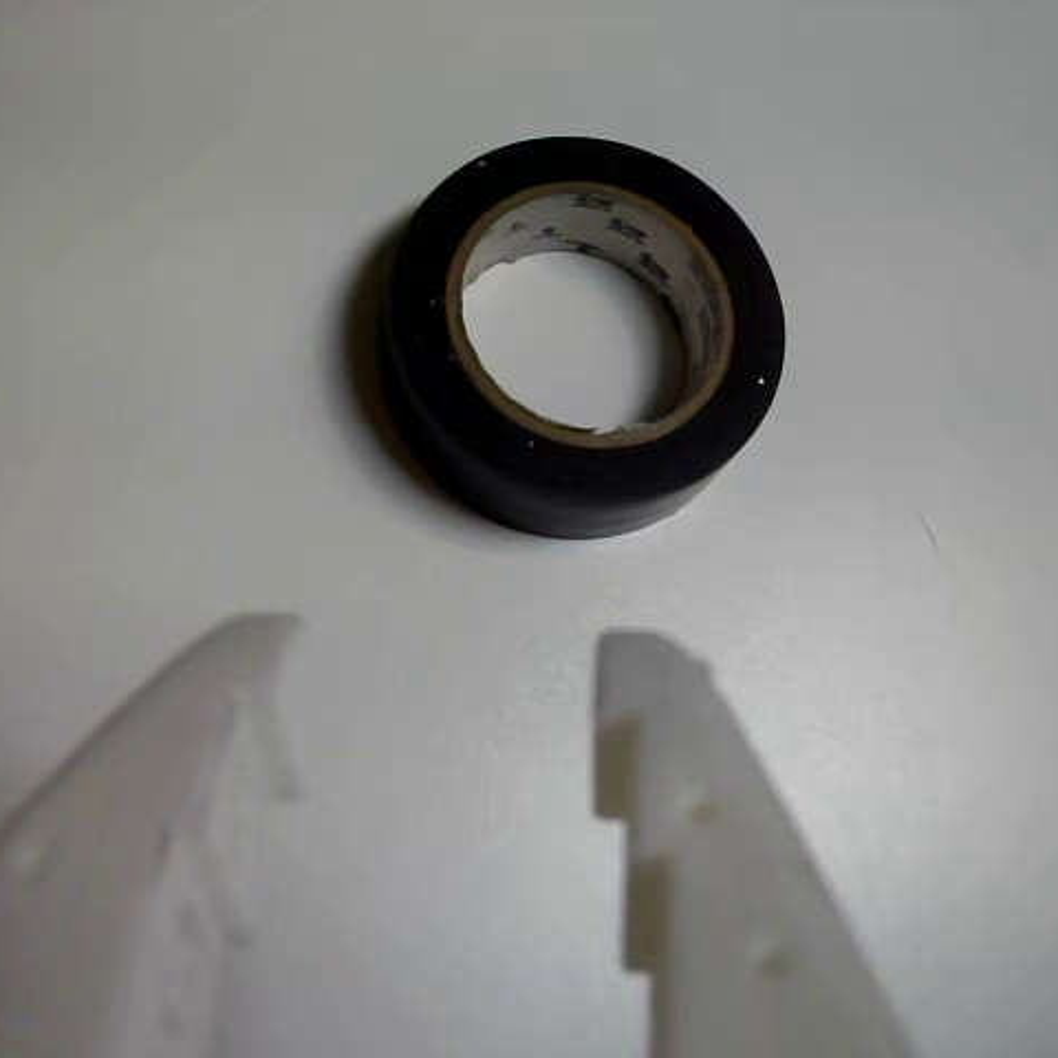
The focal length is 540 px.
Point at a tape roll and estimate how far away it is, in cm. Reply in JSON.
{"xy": [571, 474], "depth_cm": 11.9}
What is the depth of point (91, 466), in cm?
12.9
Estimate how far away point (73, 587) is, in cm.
12.4
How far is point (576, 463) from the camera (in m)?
0.12
